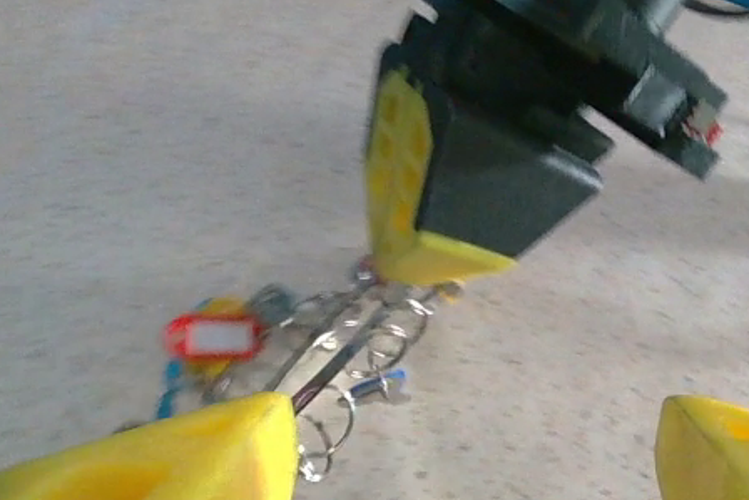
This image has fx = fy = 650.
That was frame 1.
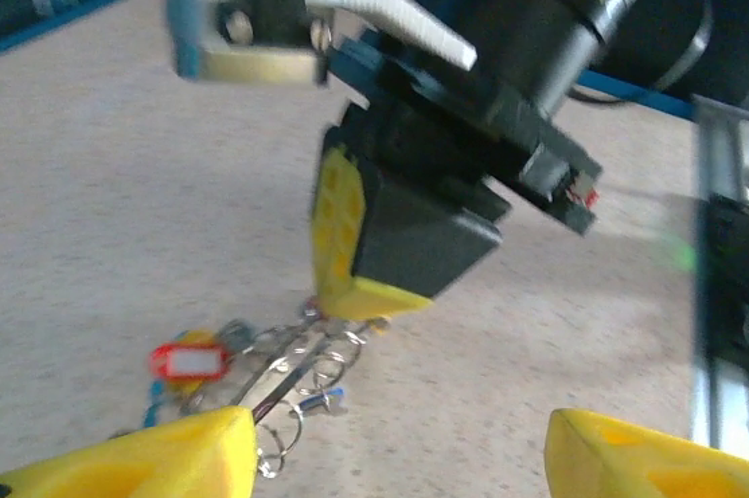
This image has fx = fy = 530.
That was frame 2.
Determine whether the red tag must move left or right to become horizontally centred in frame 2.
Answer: right
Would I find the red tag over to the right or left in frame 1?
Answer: left
